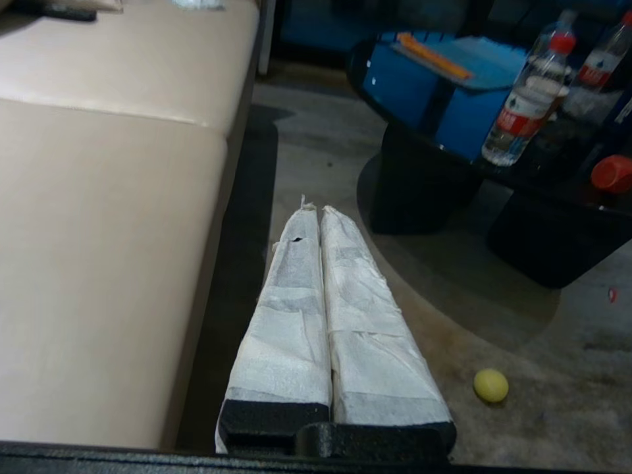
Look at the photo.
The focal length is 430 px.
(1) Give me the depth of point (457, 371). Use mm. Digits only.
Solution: 970
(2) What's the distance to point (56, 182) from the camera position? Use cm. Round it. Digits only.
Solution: 51
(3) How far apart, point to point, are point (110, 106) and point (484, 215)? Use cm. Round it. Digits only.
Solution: 117
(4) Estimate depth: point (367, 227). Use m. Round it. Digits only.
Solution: 1.29
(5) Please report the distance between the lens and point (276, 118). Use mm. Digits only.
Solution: 1694
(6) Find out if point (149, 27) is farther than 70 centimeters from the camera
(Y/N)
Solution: Y
